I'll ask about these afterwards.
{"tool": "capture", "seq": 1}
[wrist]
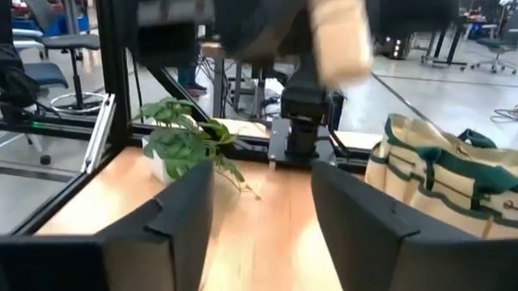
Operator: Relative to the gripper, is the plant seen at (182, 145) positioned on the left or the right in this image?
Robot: Left.
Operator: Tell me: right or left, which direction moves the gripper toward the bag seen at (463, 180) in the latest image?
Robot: Right.
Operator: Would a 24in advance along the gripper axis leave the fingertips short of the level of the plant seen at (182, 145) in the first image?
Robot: No.
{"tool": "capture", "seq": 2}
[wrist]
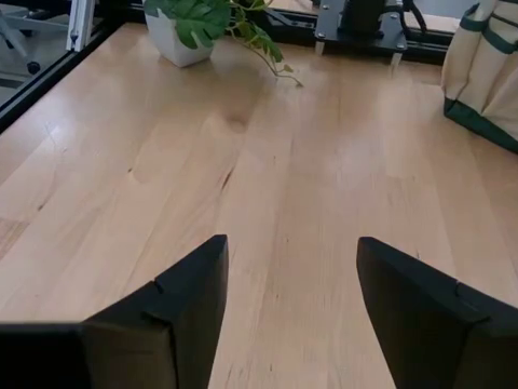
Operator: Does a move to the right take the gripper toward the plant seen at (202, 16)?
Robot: No.
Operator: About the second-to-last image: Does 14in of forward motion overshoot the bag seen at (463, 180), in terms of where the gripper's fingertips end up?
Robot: Yes.
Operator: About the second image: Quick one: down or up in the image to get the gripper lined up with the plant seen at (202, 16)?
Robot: Up.
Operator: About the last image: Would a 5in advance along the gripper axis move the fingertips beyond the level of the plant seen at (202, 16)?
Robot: No.
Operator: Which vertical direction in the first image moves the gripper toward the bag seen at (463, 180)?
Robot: Down.
